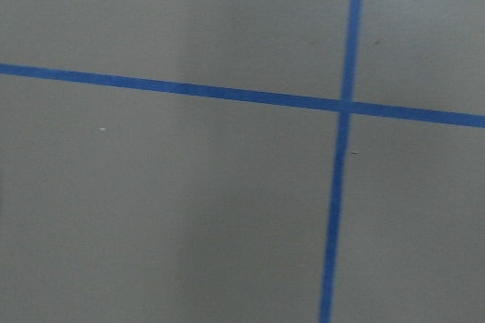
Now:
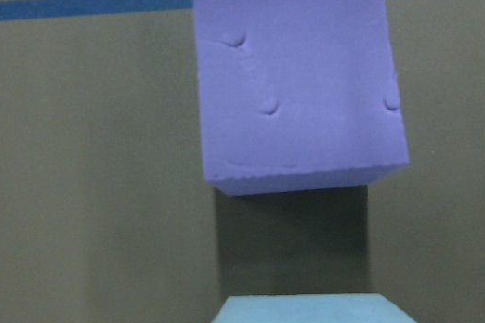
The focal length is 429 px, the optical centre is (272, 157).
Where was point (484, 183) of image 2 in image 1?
out of view
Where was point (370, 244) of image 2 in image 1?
out of view
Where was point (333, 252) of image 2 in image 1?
out of view
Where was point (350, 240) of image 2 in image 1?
out of view
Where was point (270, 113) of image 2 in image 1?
out of view
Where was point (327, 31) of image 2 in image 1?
out of view
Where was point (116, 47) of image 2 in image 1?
out of view
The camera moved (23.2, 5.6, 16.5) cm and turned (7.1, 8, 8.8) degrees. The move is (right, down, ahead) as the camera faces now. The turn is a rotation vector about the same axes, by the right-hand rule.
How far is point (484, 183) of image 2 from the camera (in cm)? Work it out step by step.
In image 1: out of view, so can't triangulate
Depth by eye ≈ 18.8 cm
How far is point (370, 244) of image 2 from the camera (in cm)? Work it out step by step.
In image 1: out of view, so can't triangulate
Depth by eye ≈ 18.3 cm
